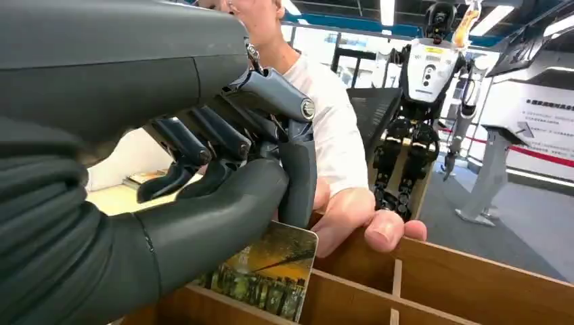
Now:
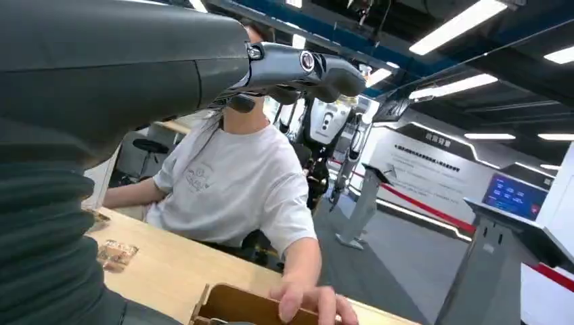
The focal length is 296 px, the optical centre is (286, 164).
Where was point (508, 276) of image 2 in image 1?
out of view
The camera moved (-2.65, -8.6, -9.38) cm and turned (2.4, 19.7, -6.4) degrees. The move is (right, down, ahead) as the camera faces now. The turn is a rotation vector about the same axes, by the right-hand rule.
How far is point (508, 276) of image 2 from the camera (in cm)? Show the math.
Same point in image 1: out of view, so can't triangulate
Depth by eye ≈ 125.3 cm
